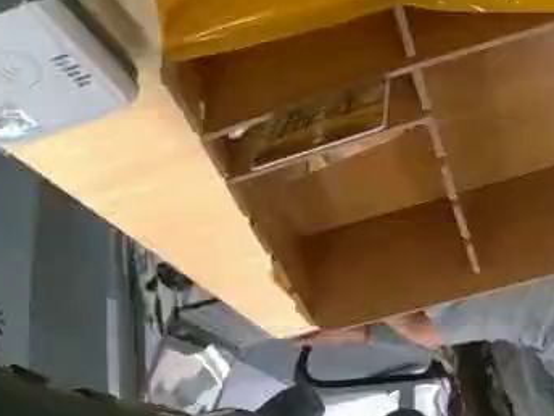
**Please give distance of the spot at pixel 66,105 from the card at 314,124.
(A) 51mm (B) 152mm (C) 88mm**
B

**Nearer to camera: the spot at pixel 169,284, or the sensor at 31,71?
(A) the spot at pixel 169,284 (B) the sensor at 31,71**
B

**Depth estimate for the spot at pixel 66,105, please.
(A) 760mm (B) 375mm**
B

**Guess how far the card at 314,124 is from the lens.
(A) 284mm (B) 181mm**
A

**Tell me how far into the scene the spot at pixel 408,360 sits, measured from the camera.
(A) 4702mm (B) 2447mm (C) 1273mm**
C

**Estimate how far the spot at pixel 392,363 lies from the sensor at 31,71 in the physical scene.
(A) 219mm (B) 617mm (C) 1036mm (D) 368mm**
C

